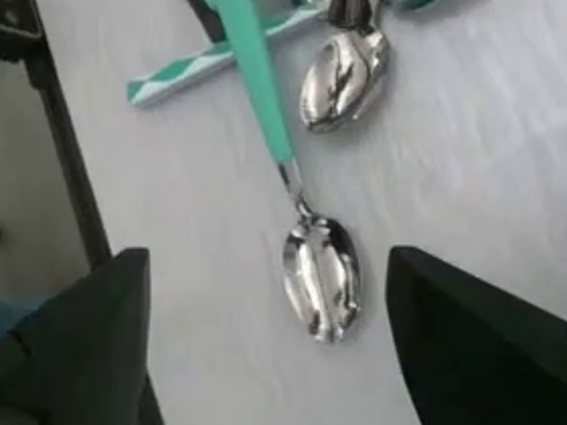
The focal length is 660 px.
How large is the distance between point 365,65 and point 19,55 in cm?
23.4

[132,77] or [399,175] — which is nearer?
[399,175]

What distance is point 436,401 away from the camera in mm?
93

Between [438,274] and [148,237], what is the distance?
28.2cm

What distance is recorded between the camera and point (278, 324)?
326 millimetres

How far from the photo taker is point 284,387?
32.3 cm

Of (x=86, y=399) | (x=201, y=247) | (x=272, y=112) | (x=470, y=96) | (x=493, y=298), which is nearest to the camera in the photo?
(x=86, y=399)

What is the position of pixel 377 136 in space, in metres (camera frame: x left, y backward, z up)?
(-0.043, -0.311, 0.036)

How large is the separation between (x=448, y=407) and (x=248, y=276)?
248 mm

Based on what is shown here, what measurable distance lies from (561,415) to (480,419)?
1.6 cm

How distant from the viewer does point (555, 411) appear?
0.07 m

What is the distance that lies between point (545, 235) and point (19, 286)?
57.21 inches

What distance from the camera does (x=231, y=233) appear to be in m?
0.34

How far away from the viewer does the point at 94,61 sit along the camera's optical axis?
38.7 centimetres

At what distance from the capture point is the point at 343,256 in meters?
0.30

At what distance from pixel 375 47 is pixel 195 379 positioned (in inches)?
7.41

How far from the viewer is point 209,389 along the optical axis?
33.9cm

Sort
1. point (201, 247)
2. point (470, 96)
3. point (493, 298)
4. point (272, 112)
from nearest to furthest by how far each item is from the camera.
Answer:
point (493, 298)
point (470, 96)
point (272, 112)
point (201, 247)

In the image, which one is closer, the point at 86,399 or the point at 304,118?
the point at 86,399

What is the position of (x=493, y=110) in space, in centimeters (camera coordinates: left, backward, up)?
(-8.8, -29.0, 4.4)

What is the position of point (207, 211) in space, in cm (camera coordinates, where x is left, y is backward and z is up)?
(4.1, -34.6, 0.1)

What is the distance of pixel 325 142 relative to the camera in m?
0.32

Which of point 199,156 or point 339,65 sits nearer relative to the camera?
point 339,65
